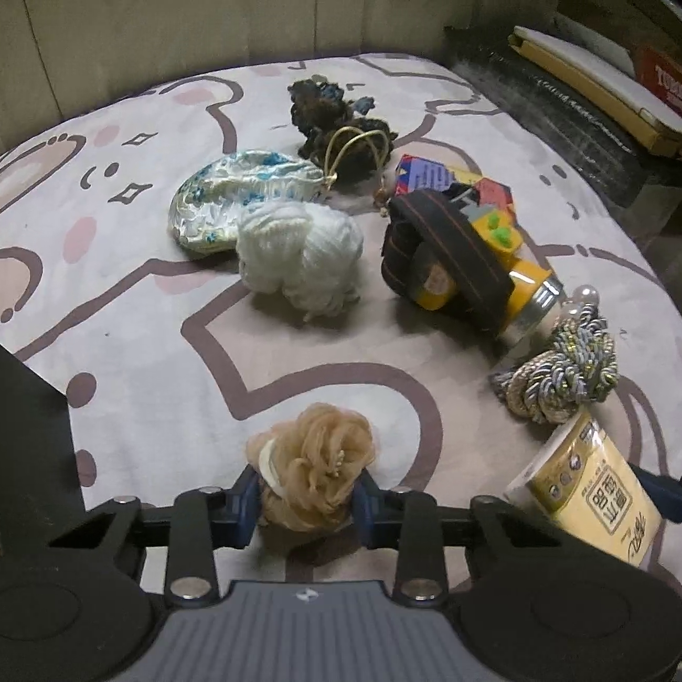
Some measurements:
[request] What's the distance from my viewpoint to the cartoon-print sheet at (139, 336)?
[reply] 20 centimeters
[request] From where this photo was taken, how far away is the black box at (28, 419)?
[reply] 14 centimeters
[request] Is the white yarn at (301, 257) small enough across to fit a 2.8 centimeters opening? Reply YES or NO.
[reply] NO
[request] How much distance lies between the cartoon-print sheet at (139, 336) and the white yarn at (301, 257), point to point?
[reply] 10 centimeters
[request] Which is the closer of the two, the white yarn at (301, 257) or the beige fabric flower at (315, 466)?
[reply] the beige fabric flower
